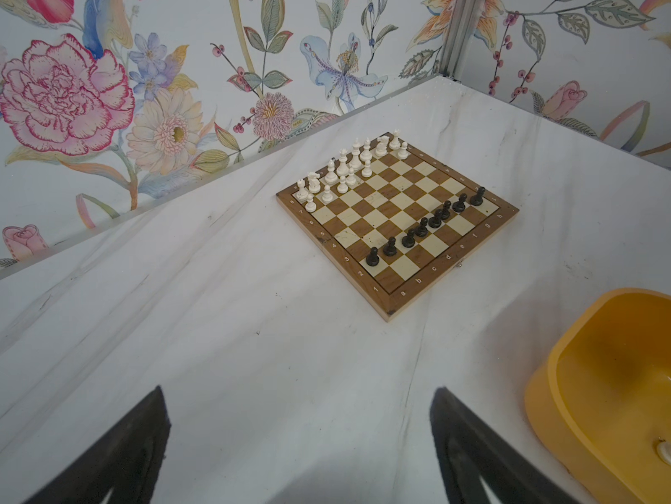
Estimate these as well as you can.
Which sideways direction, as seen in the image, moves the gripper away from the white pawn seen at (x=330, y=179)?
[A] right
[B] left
B
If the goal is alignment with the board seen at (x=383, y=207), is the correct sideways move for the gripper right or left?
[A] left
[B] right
B
